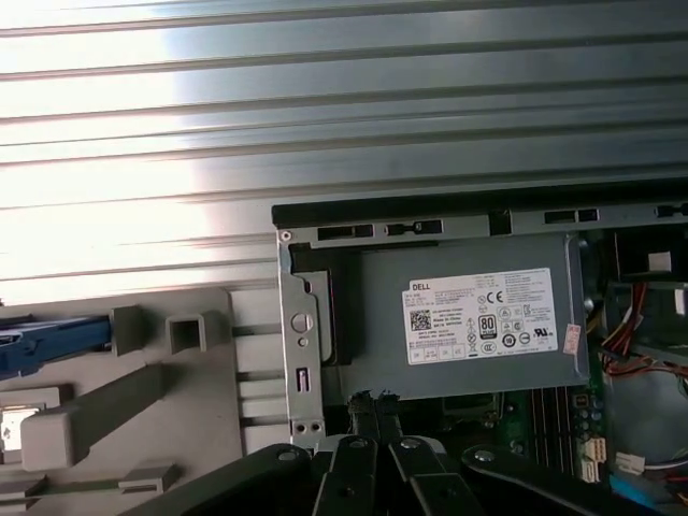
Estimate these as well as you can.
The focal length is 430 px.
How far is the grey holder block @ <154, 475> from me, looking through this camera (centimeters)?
34.7 cm
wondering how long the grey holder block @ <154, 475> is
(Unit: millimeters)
42 mm
